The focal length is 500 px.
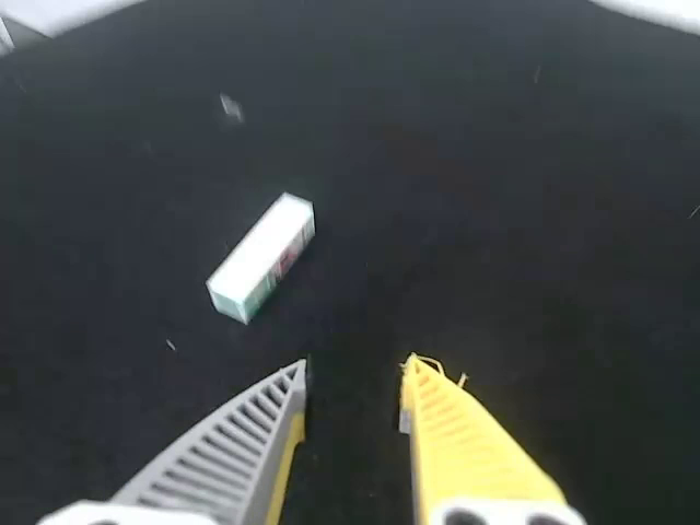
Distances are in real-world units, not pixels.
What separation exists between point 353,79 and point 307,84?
0.029 meters

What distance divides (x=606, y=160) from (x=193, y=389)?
24.3 centimetres

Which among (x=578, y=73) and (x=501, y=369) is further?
(x=578, y=73)

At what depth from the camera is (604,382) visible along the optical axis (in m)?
0.201

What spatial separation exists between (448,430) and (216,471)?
48 mm

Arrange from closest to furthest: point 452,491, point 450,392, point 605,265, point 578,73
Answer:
point 452,491 → point 450,392 → point 605,265 → point 578,73

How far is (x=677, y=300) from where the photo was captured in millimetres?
221

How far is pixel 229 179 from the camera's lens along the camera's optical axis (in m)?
0.257

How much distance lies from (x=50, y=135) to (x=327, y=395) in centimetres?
21.6

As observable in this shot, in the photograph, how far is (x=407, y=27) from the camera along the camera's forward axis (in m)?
0.348

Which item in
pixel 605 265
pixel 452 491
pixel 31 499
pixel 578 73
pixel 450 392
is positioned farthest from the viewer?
pixel 578 73

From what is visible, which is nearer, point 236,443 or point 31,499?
point 236,443

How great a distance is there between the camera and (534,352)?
0.208m

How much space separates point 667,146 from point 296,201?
21.3cm

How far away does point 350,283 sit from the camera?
22.2 cm

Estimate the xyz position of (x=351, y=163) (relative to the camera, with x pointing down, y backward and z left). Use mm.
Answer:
(-51, -267, -7)

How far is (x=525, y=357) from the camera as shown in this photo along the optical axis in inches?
8.12

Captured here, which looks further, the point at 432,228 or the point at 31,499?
the point at 432,228

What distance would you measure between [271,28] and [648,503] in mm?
340

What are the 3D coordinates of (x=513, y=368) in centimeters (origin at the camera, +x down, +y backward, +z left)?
(4.5, -20.2, -7.1)

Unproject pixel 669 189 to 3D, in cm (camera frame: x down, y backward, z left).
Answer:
(-3.6, -26.0, -17.3)

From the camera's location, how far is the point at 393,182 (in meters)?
0.261

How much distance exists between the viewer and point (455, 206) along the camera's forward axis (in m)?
0.252
